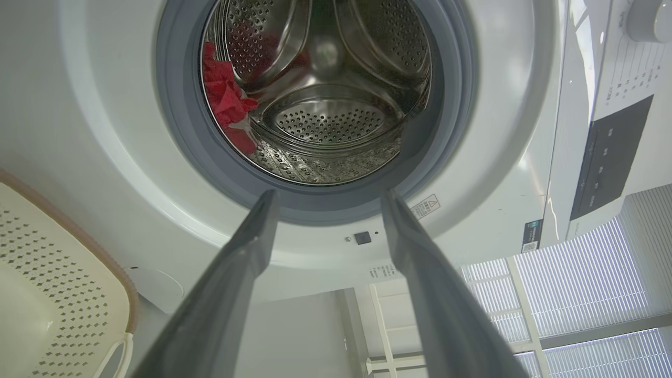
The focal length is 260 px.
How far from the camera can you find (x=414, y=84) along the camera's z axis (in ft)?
2.03

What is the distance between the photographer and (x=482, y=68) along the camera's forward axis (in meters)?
0.26

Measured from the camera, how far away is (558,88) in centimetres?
25.3

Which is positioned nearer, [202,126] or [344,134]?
[202,126]

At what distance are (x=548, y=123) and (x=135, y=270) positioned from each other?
0.64 m

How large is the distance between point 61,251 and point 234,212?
9.02 inches

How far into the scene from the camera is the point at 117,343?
336mm

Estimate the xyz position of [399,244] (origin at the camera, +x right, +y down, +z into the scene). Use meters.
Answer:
(0.022, 0.021, 0.086)

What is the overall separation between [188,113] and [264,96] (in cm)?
39.3

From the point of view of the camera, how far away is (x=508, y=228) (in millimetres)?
357

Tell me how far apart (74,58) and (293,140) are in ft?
1.63

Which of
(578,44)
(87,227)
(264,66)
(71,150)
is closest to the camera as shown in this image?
(578,44)

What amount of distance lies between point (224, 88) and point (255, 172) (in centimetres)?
14.2

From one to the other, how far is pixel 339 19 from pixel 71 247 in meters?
0.62

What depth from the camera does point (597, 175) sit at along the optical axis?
31.7 cm

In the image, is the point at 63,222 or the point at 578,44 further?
the point at 63,222

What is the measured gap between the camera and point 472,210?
0.34m

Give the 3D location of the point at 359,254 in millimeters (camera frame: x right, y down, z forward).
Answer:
(40, 116, 414)

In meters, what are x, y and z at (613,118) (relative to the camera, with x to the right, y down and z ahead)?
(0.316, -0.072, 0.276)

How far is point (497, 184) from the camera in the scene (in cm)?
31.8

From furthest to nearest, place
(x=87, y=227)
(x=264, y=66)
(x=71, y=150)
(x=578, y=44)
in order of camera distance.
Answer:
(x=264, y=66), (x=87, y=227), (x=71, y=150), (x=578, y=44)

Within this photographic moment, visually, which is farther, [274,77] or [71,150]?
[274,77]

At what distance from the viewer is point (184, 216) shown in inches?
14.61
